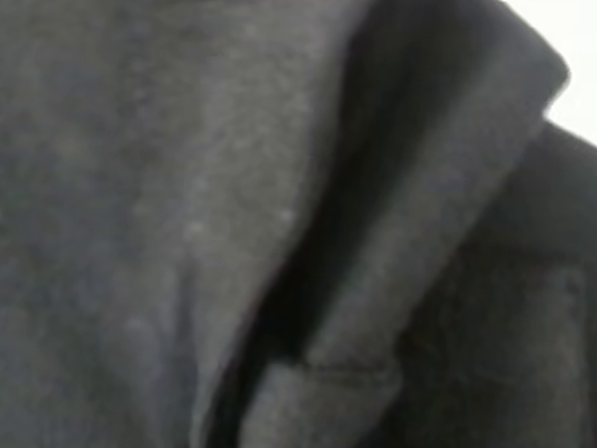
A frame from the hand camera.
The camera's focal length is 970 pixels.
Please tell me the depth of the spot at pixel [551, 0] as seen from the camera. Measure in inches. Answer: around 4.5in
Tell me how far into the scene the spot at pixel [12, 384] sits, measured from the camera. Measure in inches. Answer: around 5.2in
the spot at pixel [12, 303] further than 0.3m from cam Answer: no
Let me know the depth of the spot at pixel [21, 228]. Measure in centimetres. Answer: around 13.1cm
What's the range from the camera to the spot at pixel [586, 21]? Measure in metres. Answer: around 0.113m
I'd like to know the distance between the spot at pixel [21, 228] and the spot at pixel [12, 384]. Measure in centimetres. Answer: around 2.2cm
